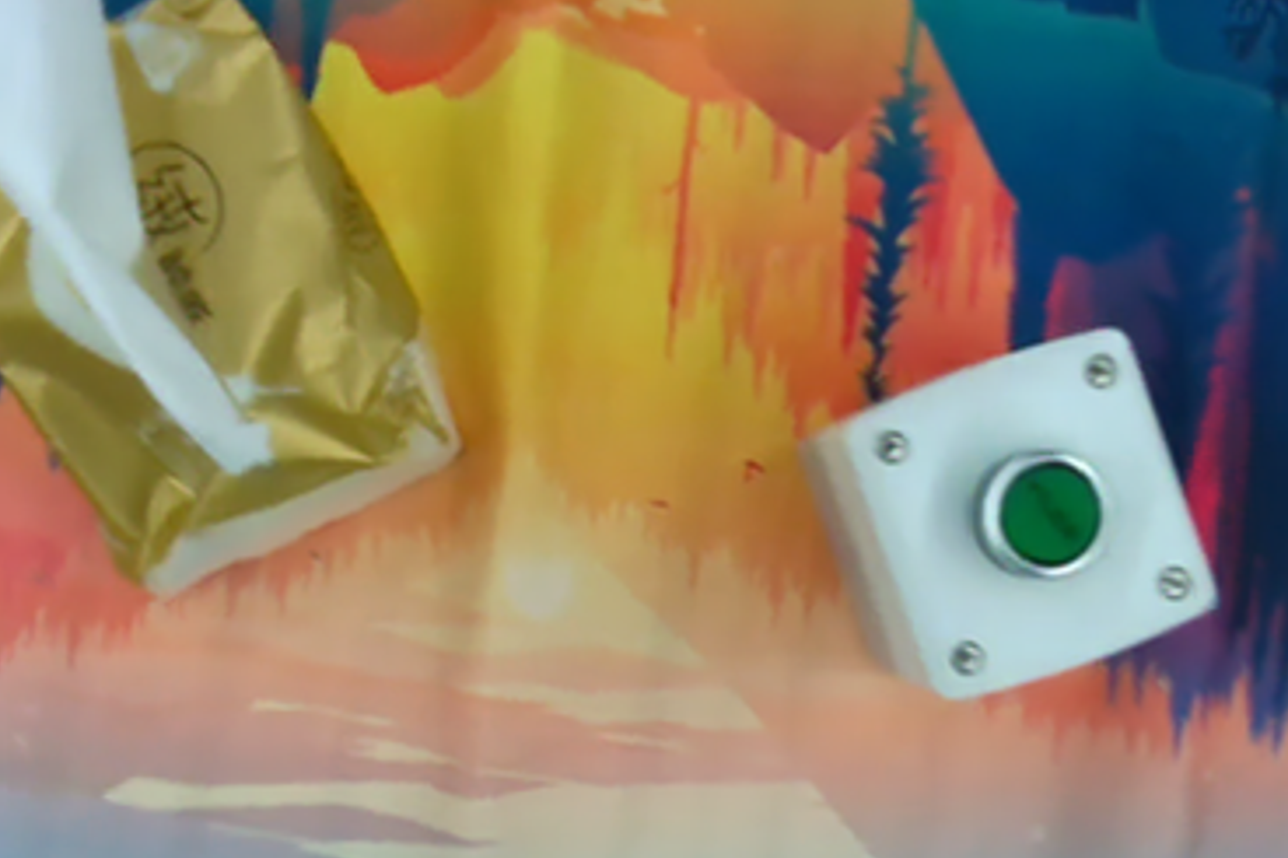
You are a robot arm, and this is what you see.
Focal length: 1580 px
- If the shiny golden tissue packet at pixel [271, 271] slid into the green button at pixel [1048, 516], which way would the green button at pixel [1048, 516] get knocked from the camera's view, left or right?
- Right
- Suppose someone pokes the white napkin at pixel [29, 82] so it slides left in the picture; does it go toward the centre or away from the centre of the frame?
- Away from the centre
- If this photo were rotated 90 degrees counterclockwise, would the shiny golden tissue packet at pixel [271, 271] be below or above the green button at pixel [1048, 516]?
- Below
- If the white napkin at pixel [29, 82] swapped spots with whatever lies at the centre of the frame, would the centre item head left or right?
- Left
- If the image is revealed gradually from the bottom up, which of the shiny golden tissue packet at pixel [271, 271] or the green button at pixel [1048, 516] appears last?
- The shiny golden tissue packet
